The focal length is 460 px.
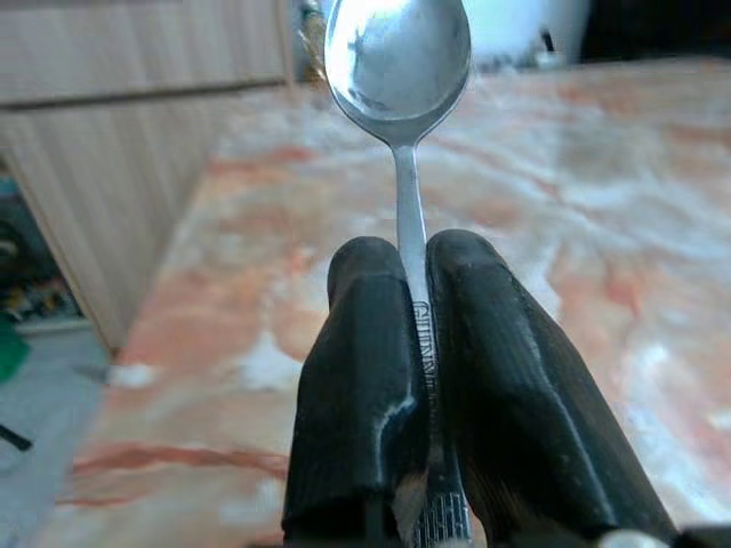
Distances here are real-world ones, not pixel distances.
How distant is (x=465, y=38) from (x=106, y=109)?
868 mm

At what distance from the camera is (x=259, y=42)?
77.5cm

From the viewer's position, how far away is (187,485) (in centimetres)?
15.6

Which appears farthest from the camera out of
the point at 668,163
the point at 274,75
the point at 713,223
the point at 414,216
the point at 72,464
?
the point at 274,75

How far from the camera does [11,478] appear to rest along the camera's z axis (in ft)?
2.90

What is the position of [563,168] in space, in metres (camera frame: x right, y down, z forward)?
(0.163, -0.084, 0.386)

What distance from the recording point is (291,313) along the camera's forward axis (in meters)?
0.23

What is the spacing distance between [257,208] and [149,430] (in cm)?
20.4

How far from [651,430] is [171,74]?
858 millimetres

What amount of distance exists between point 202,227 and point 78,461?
7.37 inches

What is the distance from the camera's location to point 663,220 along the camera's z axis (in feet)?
0.99

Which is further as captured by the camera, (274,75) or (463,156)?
(274,75)

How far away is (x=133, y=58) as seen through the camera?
0.77m

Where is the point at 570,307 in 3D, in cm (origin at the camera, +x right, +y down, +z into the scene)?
(9.9, 1.9, 22.6)

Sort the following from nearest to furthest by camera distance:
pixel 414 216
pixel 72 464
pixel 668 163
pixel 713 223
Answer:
pixel 414 216
pixel 72 464
pixel 713 223
pixel 668 163

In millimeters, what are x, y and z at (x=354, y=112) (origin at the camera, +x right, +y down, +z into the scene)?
(-4, -42, 125)

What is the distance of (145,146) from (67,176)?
159mm

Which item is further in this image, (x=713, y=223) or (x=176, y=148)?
(x=176, y=148)

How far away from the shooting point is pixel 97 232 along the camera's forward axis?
0.92 metres

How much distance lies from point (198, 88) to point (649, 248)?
77.0 centimetres

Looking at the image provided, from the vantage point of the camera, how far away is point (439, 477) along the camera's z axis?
0.07 metres

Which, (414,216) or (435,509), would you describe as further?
(414,216)

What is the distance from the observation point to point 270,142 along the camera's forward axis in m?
0.49
